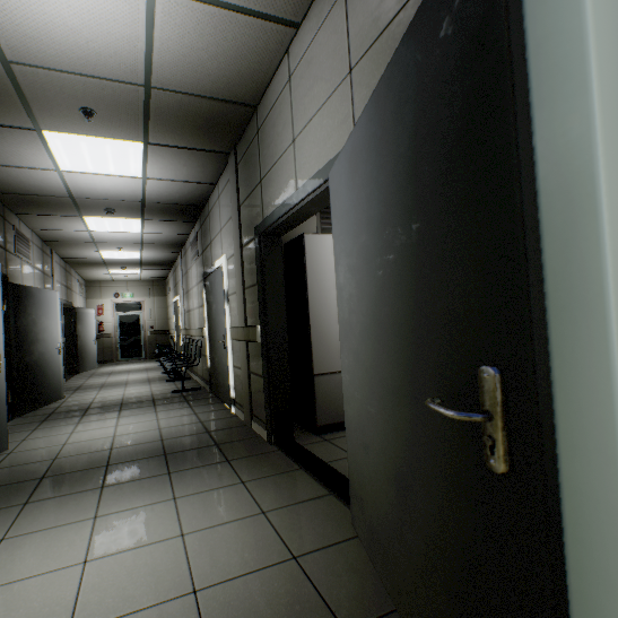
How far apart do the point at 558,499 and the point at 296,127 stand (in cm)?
275

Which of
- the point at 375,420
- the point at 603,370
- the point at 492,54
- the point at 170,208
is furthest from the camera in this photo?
the point at 170,208

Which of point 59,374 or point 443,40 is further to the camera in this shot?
point 59,374

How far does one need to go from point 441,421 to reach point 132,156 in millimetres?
4577

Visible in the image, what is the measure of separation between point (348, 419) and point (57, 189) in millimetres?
5347

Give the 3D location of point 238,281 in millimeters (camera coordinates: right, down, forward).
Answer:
(-856, -325, 4337)

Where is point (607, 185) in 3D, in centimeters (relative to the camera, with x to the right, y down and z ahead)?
(30, -13, 39)

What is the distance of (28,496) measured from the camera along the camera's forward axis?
263 centimetres

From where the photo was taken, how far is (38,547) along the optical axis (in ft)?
6.51

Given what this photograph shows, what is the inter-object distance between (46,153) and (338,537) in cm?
480

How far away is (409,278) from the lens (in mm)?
1175

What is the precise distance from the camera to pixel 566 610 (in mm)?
679

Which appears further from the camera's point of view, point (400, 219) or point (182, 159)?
point (182, 159)

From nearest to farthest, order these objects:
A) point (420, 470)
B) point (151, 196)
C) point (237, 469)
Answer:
point (420, 470), point (237, 469), point (151, 196)

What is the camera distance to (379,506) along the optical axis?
5.20 feet

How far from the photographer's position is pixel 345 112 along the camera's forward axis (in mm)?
2145

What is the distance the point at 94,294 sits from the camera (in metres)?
14.0

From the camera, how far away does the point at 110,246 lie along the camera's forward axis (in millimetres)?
8556

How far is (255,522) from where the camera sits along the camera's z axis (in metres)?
2.17

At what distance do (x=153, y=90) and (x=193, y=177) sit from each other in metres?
1.90

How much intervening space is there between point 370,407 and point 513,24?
135cm

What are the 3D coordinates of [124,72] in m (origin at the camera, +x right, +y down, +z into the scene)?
(-1.49, -1.90, 2.86)

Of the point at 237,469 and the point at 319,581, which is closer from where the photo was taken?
the point at 319,581
